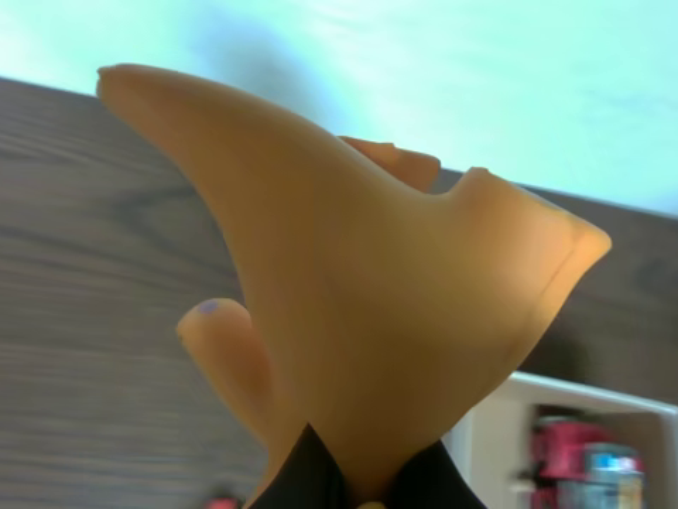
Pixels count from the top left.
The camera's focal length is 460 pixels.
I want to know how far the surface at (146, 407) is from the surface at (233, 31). around 278mm
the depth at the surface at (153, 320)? around 360mm
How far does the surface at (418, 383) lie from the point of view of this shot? around 72mm
